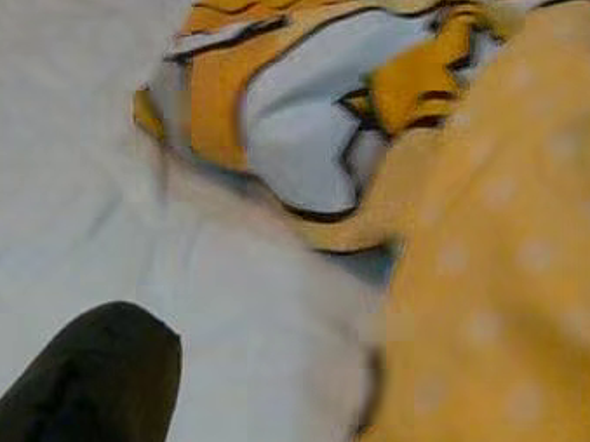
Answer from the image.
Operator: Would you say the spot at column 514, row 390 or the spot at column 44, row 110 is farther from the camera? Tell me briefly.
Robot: The spot at column 44, row 110.
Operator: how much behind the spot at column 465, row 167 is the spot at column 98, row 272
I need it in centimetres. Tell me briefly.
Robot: Around 12 cm deeper.
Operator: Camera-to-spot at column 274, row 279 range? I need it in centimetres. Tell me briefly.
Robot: About 33 cm from the camera.
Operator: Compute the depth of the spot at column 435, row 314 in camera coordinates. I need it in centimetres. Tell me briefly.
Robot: 22 cm.
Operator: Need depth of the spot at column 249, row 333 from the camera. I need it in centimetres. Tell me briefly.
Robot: Estimated at 31 cm.
